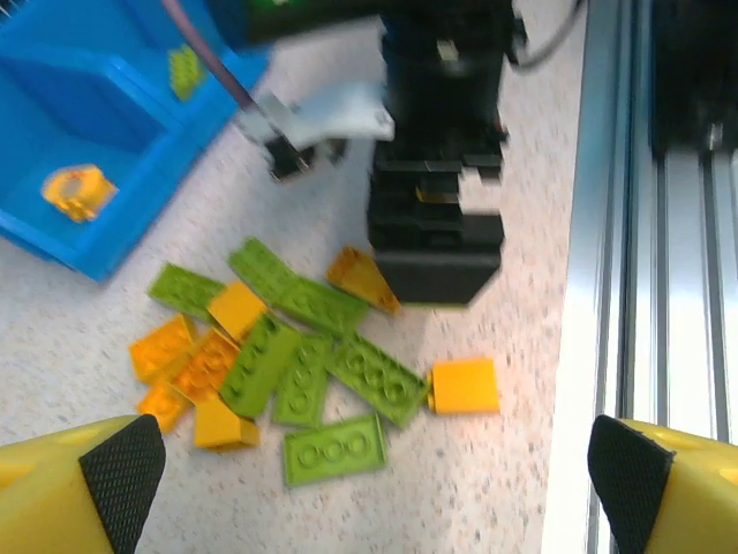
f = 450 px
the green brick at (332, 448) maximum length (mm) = 66
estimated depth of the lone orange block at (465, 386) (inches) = 11
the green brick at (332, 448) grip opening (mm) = 32
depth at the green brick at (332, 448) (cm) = 28
